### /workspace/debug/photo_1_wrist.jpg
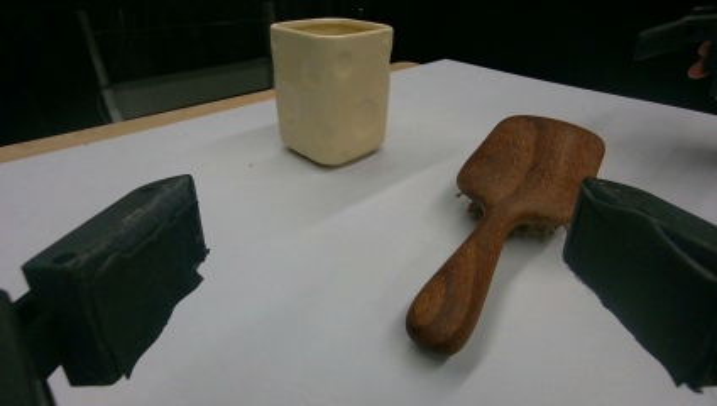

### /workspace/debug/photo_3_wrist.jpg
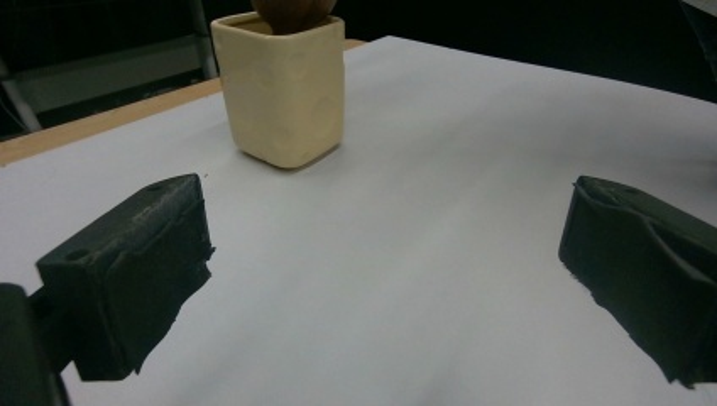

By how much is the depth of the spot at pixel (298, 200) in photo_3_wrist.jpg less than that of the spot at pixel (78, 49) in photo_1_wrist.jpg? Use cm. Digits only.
101.4

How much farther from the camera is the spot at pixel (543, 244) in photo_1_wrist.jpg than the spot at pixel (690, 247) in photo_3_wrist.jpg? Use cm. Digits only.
19.0

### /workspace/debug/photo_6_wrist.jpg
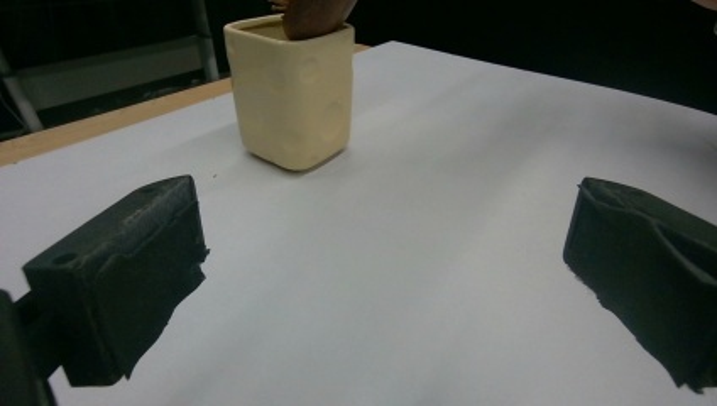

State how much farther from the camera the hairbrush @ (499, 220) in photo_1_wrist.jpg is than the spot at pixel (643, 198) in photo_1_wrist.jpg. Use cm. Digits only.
14.5

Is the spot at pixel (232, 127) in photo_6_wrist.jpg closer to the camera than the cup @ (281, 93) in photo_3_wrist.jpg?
no

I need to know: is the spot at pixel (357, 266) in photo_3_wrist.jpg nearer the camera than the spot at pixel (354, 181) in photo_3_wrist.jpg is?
yes

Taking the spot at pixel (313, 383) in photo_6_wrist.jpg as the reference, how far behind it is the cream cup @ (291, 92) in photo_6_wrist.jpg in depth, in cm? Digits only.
9.5

